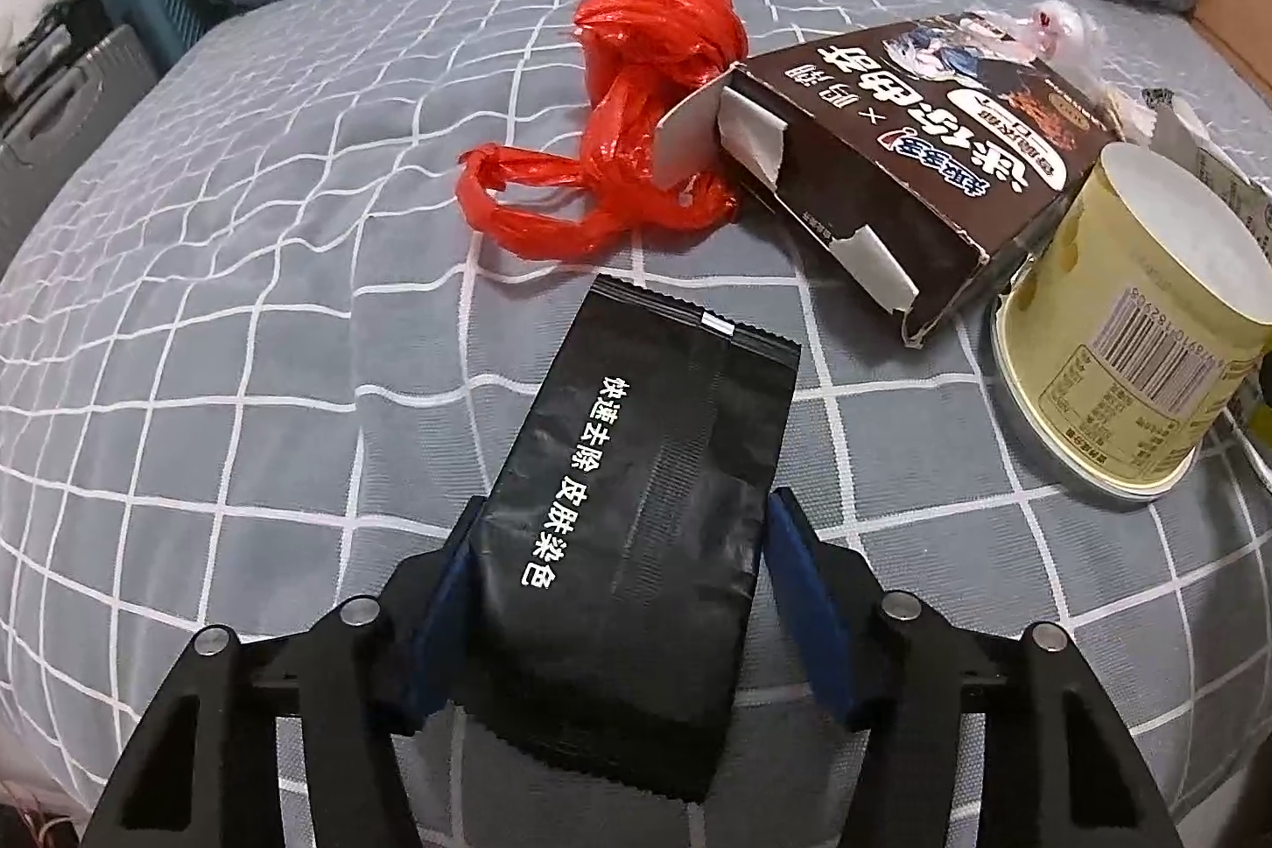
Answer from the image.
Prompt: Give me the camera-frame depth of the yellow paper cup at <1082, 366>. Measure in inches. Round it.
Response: It's 4 inches away.

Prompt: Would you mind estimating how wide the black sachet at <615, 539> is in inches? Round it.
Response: Roughly 2 inches.

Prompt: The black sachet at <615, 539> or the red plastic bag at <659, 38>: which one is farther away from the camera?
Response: My answer is the red plastic bag.

